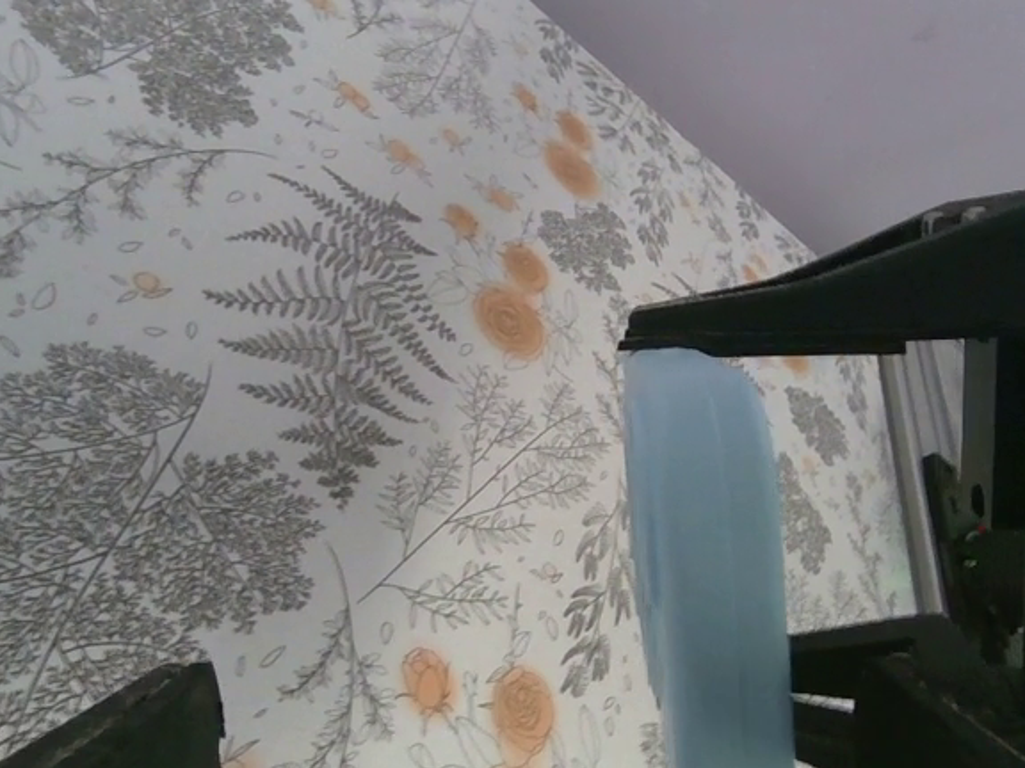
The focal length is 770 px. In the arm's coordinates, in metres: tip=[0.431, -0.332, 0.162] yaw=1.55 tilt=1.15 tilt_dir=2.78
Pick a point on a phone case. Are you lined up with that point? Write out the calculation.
Phone case: at (705, 587)
Where the gripper would land if lowered vertically: (534, 703)
Gap right in the picture ≈ 0.004 m
Gap up in the picture ≈ 0.007 m
Picture right, in the arm's axes = (cos(yaw), sin(yaw)) = (cos(1.55), sin(1.55)) = (0.021, 1.000)
Picture up, in the arm's axes = (-sin(yaw), cos(yaw)) = (-1.000, 0.021)
Move = gap right × picture right + gap up × picture up = 0.004 × (0.021, 1.000) + 0.007 × (-1.000, 0.021) = (-0.007, 0.004) m
Goal = tip + move = (0.431, -0.332) + (-0.007, 0.004) = (0.424, -0.328) m
Length of the move = √((-0.007)² + 0.004²) = 0.008 m
Lined up (within 0.02 m)? 0.008 < 0.02, so yes
